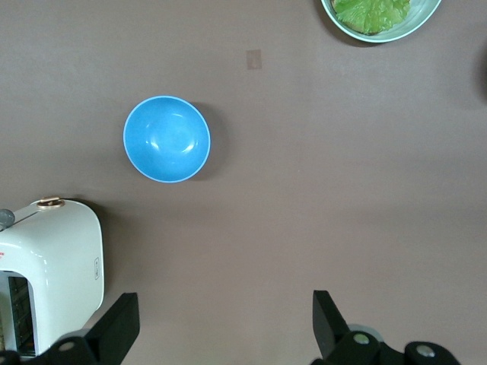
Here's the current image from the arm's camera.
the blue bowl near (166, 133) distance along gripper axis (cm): 34.1
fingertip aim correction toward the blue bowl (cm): left: 12.4; up: 12.1
